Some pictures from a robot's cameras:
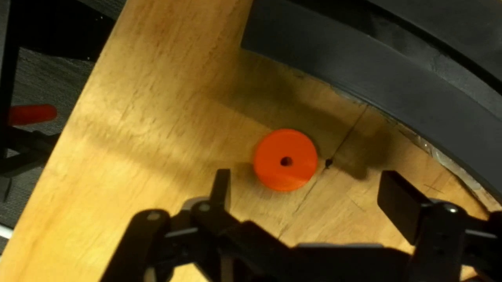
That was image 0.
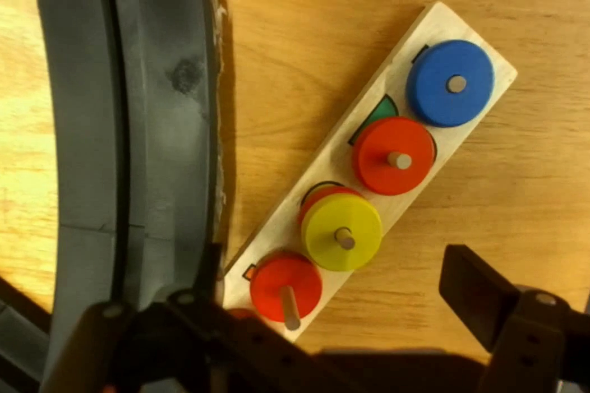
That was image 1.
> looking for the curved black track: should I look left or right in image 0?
Right.
